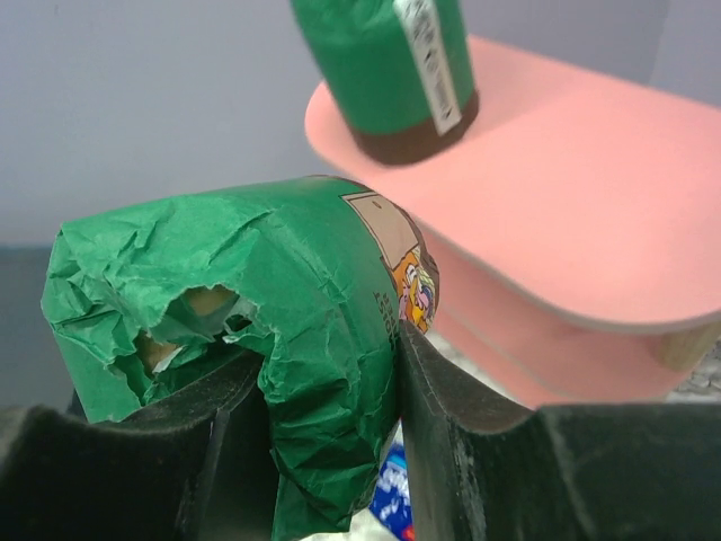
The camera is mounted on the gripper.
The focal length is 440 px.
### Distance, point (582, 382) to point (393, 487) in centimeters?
The vector from point (582, 382) to point (393, 487) has a length of 23.0 centimetres.

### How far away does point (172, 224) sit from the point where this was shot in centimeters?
From the viewpoint of this photo, point (172, 224) is 11.3 centimetres away.

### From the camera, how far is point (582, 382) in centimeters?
Along the camera's viewing axis, point (582, 382) is 38.4 centimetres out.

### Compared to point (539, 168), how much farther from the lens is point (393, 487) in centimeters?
Depth-wise, point (393, 487) exceeds point (539, 168) by 16.2 centimetres.

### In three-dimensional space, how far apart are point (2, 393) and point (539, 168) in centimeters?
The straight-line distance between point (2, 393) and point (539, 168) is 57.3 centimetres.

